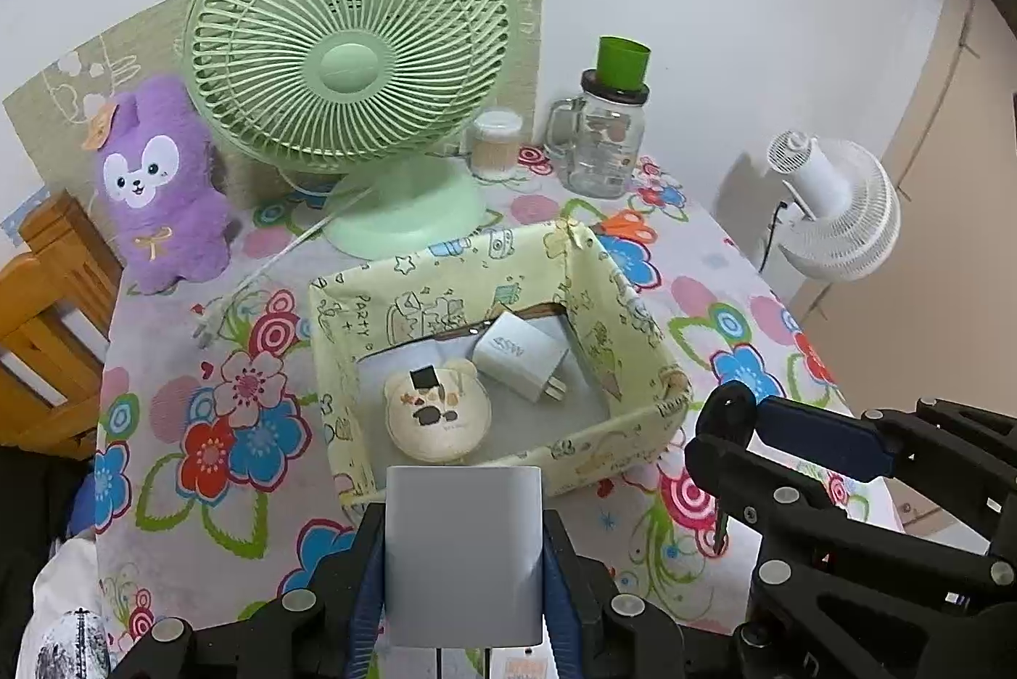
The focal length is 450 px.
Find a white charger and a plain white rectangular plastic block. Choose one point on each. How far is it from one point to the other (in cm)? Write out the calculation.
White charger: pixel (512, 352), depth ≈ 31.1 cm
Plain white rectangular plastic block: pixel (463, 529), depth ≈ 10.2 cm
Offset across the image ≈ 7.5 cm
Depth offset = 31.1 - 10.2 = 20.9 cm
Straight-line distance = sqrt(offset across the image^2 + depth offset^2) = sqrt(7.5^2 + 20.9^2) = 22.2 cm
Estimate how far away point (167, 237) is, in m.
0.345
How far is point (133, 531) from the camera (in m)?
0.283
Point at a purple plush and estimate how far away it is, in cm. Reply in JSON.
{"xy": [170, 215], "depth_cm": 33.3}
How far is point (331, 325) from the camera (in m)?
0.271
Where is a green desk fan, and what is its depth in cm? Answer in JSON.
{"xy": [355, 27], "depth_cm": 17.7}
